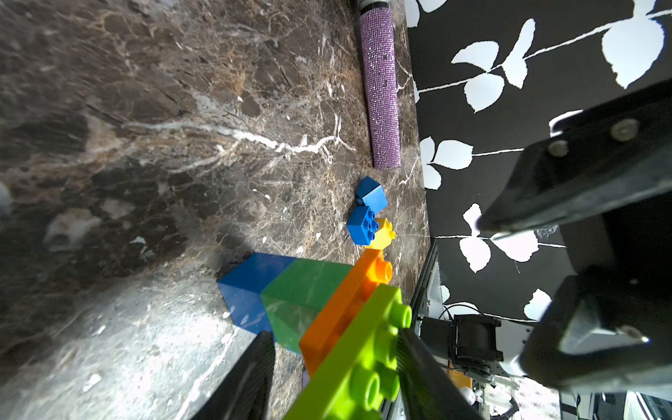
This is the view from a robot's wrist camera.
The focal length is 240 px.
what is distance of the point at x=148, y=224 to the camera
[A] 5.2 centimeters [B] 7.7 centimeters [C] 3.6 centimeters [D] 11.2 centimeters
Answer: [D]
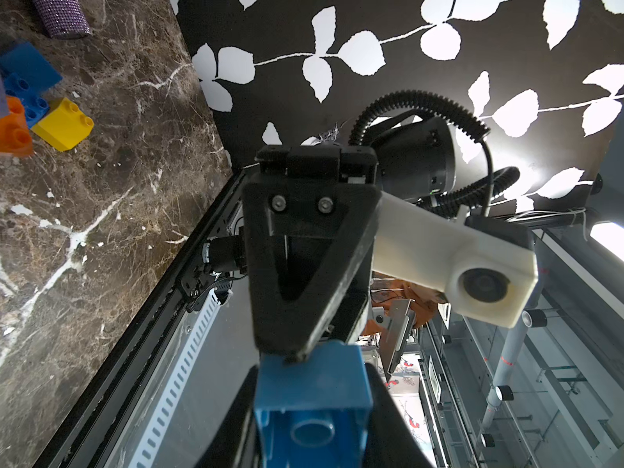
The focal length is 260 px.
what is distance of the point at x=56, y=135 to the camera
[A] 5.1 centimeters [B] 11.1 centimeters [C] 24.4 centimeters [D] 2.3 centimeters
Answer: [C]
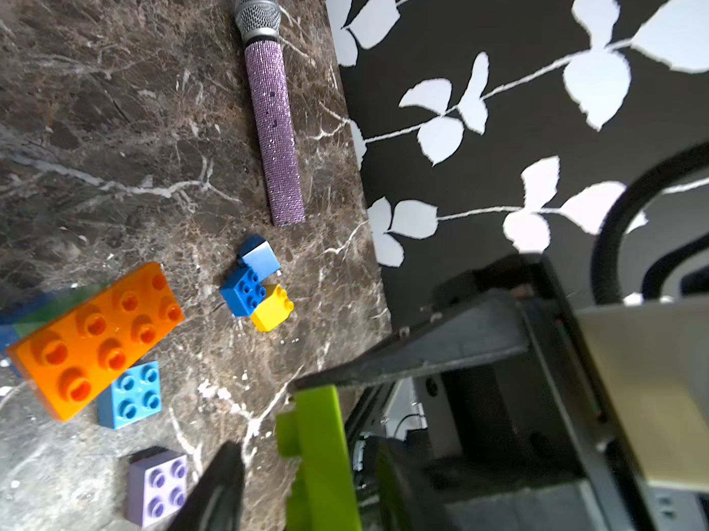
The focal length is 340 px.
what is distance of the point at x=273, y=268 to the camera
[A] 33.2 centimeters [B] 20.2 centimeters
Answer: [A]
